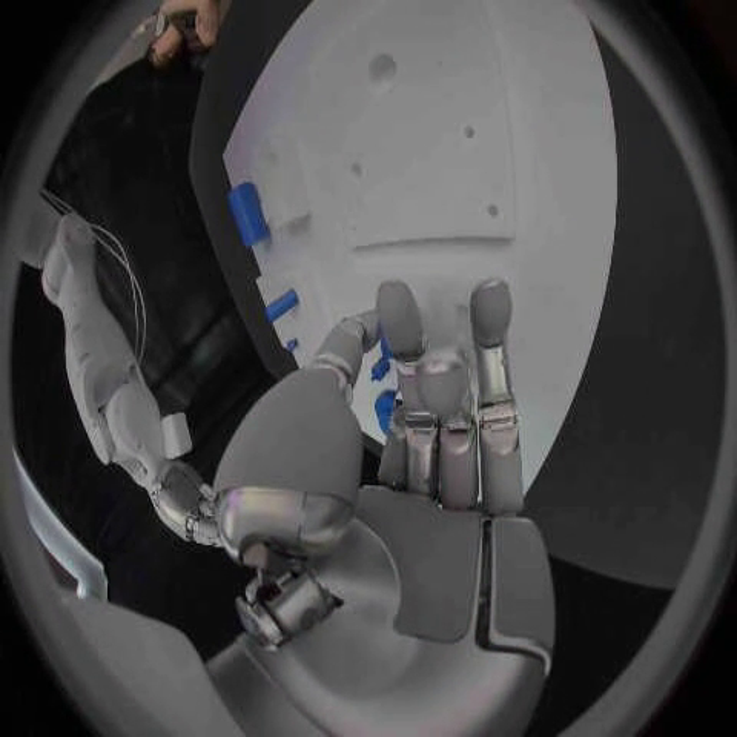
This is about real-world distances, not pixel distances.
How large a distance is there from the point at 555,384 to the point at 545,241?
0.07 m

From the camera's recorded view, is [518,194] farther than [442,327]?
No

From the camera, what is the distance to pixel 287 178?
0.14 meters

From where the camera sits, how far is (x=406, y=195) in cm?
9.9

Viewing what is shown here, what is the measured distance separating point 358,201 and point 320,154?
0.150 feet

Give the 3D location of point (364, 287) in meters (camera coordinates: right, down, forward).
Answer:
(-0.005, -0.052, 0.162)

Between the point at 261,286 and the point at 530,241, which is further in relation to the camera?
the point at 261,286

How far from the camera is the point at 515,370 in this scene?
0.11m

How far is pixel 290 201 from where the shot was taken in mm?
149

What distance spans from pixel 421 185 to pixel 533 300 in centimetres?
7.5

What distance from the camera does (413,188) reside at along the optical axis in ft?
0.31

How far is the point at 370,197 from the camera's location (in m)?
0.11

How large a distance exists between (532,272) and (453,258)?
43 millimetres

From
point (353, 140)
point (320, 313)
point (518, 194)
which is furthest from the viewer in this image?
point (320, 313)

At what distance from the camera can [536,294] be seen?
0.09 metres

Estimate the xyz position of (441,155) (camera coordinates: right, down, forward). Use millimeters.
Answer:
(33, -80, 76)

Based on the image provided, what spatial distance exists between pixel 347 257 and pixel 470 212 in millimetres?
100

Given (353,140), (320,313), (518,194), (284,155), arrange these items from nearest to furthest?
(518,194) → (353,140) → (284,155) → (320,313)

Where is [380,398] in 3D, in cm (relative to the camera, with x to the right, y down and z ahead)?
(0.9, 2.5, 22.4)

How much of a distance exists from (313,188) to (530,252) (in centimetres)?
15.3

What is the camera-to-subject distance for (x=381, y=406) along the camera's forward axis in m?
0.22

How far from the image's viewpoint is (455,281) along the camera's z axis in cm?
11.2
